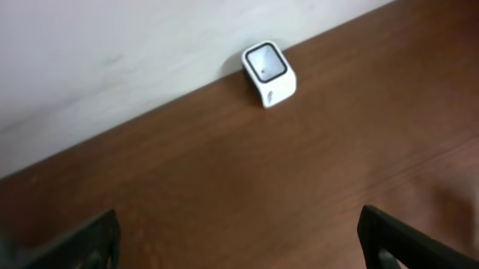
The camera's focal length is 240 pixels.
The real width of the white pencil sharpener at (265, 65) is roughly 0.092 metres.
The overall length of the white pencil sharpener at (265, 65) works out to 0.142 metres.
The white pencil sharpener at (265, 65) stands 0.090 metres high.
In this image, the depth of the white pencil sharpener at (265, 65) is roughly 0.535 metres.
